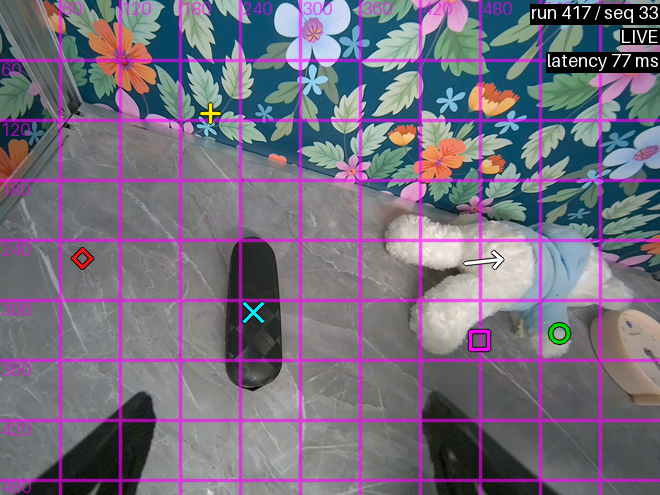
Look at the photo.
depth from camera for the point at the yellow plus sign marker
401 millimeters
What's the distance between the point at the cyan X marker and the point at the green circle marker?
378 millimeters
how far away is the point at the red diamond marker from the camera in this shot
287 millimeters
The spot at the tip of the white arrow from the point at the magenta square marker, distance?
123 millimeters
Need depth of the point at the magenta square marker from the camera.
432 millimeters
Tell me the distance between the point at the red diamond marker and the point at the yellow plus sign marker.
255 millimeters
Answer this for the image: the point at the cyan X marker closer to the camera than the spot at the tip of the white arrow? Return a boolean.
true
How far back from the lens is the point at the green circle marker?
384 millimeters
